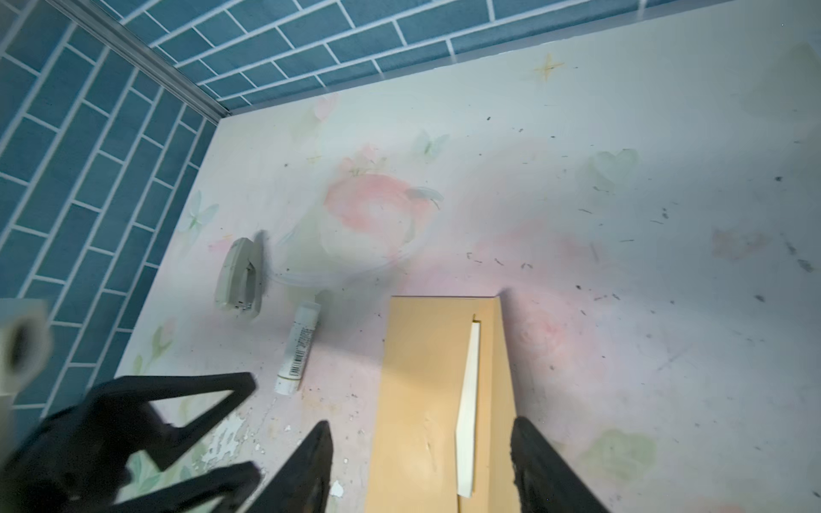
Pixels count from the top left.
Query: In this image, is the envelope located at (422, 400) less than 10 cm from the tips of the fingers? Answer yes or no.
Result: No.
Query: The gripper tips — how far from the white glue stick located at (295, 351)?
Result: approx 0.268 m
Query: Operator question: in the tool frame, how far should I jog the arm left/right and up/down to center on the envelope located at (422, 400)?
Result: Right: 0.007 m, down: 0.137 m.
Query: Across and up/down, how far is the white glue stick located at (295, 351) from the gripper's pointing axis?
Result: Left: 0.133 m, down: 0.135 m.
